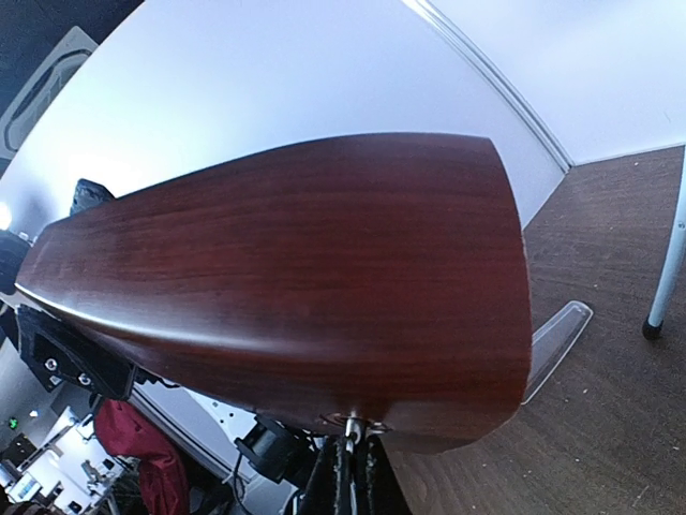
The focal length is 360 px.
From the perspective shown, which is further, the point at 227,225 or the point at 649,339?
the point at 649,339

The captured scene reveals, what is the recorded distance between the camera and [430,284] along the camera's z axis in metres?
0.074

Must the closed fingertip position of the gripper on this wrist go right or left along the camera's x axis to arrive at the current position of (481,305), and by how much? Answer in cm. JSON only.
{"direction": "right", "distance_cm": 2.6}

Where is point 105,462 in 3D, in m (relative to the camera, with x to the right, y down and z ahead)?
(-2.746, 2.352, 3.010)

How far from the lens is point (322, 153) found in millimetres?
101

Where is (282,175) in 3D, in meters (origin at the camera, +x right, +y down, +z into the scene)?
(-0.018, -0.022, 0.100)

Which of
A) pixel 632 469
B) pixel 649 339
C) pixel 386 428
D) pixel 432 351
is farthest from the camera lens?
pixel 649 339

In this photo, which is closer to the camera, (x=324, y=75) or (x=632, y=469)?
(x=632, y=469)

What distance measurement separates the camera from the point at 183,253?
0.305ft

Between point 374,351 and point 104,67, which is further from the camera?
point 104,67

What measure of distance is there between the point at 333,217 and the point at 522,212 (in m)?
0.731

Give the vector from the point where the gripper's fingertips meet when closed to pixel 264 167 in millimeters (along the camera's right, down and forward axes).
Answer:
(-27, -80, 12)

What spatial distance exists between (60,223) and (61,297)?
0.164 feet

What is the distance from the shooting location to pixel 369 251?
3.12 inches

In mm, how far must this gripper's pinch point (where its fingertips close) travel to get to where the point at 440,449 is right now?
29

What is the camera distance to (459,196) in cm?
8.4

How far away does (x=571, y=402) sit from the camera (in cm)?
28.8

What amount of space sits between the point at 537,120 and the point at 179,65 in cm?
76.0

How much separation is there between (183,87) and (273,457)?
0.669 meters

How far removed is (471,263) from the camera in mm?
75

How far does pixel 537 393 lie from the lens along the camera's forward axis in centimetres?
33.7

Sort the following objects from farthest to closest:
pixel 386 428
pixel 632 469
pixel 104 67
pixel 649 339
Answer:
1. pixel 104 67
2. pixel 649 339
3. pixel 632 469
4. pixel 386 428

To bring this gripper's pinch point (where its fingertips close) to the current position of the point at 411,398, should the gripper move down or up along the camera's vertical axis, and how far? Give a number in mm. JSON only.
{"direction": "up", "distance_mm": 24}

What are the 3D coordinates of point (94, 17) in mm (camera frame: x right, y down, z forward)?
(-1424, -1332, 1391)

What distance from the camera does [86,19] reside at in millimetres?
1343

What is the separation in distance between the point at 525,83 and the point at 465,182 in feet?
2.360

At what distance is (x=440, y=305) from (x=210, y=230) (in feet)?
0.207
